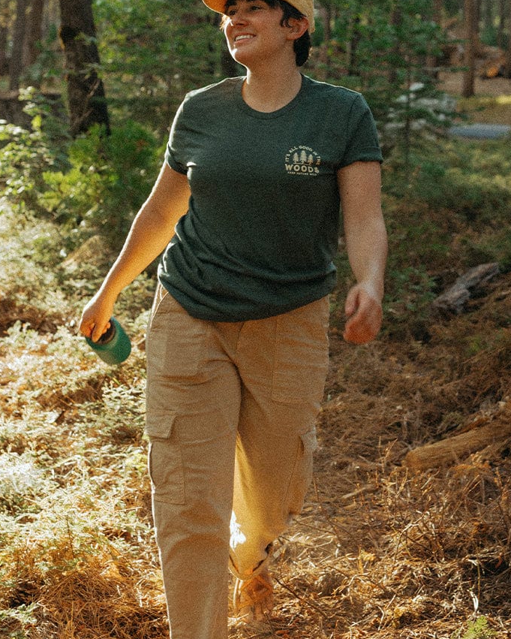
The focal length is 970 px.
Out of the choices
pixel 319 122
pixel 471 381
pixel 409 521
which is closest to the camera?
pixel 319 122

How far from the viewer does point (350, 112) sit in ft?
10.1

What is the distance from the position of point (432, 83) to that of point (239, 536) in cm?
696

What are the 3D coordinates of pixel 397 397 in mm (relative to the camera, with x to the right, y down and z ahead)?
(872, 480, 6008)

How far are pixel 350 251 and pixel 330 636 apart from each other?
4.94ft

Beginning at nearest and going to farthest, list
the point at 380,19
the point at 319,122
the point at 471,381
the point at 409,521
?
the point at 319,122 → the point at 409,521 → the point at 471,381 → the point at 380,19

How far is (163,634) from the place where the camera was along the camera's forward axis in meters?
3.68

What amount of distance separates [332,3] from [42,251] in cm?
408

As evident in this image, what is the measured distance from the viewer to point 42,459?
4.72m

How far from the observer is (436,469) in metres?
4.91

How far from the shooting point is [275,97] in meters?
3.13

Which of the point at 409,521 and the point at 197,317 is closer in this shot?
the point at 197,317

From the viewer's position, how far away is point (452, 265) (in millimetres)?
8402

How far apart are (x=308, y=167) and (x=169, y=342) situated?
2.33ft

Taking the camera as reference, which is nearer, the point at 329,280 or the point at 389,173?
the point at 329,280

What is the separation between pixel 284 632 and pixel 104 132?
750 centimetres

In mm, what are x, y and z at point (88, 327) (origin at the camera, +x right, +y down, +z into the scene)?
(-600, 27, 3501)

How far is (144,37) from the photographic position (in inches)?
391

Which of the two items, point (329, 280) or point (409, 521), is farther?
point (409, 521)

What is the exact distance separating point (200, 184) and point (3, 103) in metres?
12.7

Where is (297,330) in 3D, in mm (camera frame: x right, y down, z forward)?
(137, 34, 3178)

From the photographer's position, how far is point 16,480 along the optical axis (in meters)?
4.34

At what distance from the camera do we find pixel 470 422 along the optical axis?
534 cm
